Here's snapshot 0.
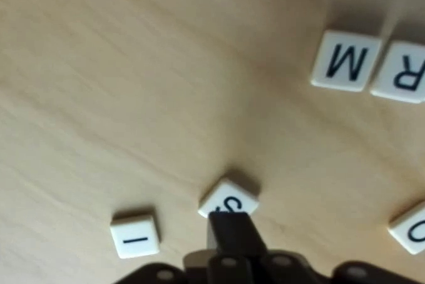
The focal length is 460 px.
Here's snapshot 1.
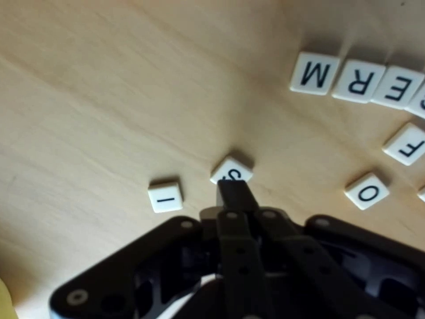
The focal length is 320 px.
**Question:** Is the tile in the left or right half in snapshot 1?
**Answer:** Right

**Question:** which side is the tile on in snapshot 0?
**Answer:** Right

